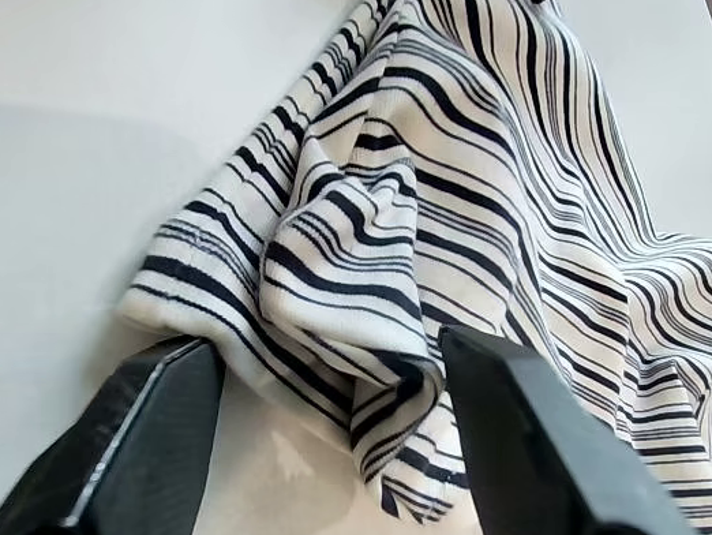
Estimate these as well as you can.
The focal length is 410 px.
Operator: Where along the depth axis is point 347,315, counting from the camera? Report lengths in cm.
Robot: 8.9 cm.
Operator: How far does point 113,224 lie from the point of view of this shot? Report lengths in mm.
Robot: 92 mm.
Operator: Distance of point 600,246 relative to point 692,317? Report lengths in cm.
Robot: 7.3 cm.
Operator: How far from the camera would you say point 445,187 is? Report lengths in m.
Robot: 0.135 m.
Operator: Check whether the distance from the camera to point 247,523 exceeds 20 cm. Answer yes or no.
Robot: No.
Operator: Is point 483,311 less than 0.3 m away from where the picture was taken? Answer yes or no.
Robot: Yes.
